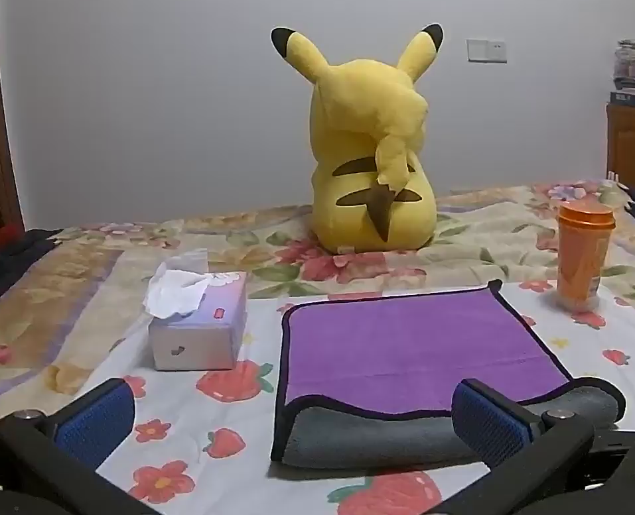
Can you see whether the tissue box at column 200, row 328 or the plush toy at column 369, row 156 is farther from the camera?
A) the plush toy B) the tissue box
A
Can you see whether the point at column 519, row 477 or the towel at column 409, row 344 is farther from the camera?
A) the point at column 519, row 477 B) the towel at column 409, row 344
B
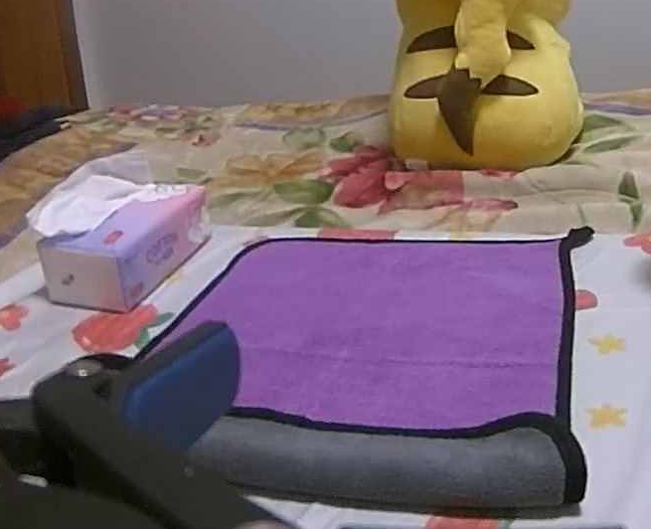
Can you see whether the point at column 227, row 77 or the towel at column 404, row 327 is farther from the camera?
A) the point at column 227, row 77 B) the towel at column 404, row 327
A
Can you see whether the point at column 170, row 489 or the point at column 357, row 370 is farther from the camera?
A) the point at column 170, row 489 B) the point at column 357, row 370
B
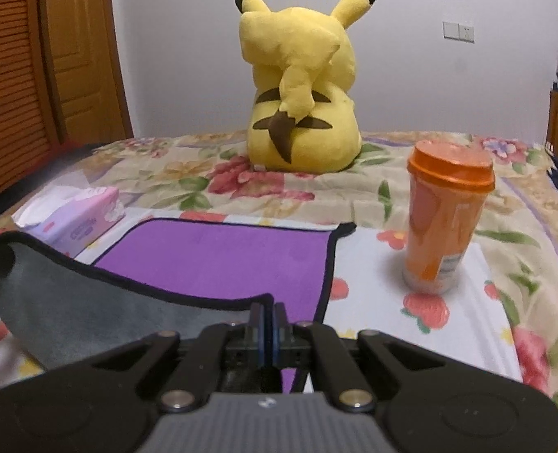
Can you see whether the tissue box at column 76, row 220 or the orange cup at column 445, row 224 is farther from the camera?
A) the orange cup B) the tissue box
B
Can you see whether the point at column 307, row 161 or the point at column 384, row 82 is farther from the camera?
A) the point at column 384, row 82 B) the point at column 307, row 161
A
